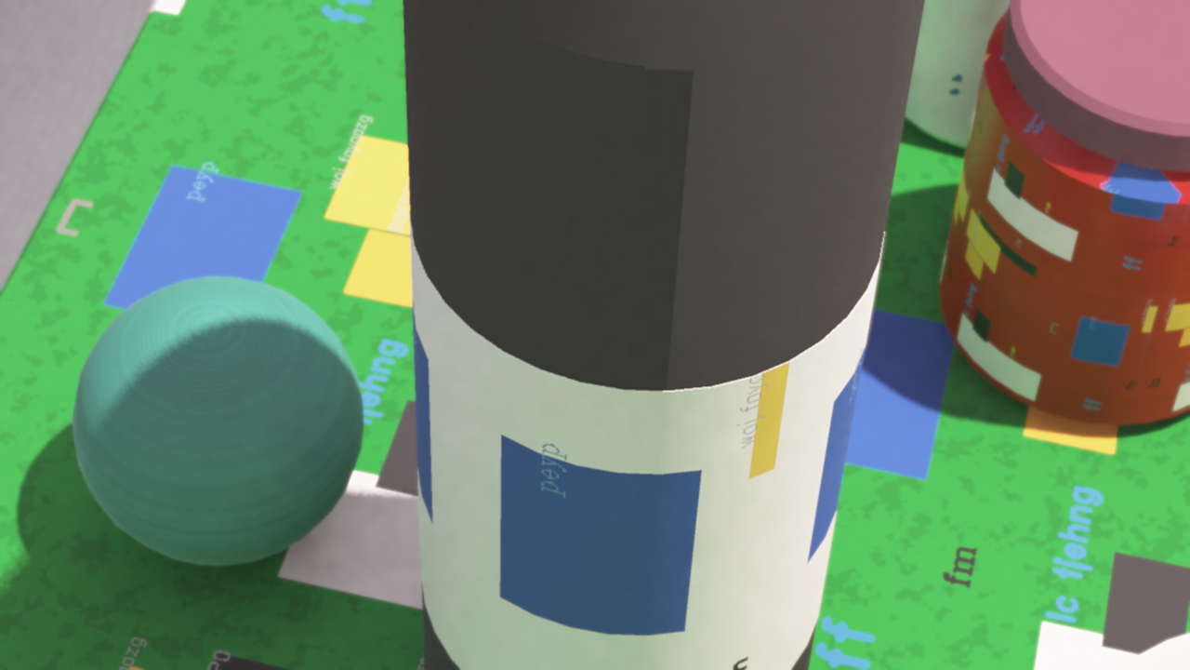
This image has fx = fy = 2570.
(1) By what amount is point column 137, row 51 deeper than point column 299, row 417? [inches]
Solution: 6.0
(2) Of point column 928, row 421 and point column 741, row 608, which is a longer way from the camera?
Solution: point column 928, row 421
(3) what depth is the ball @ column 218, row 421 at
[inches]
Solution: 22.1
(4) Using depth, how far is the ball @ column 218, row 421 from point column 299, row 417? [inches]
Solution: 0.7
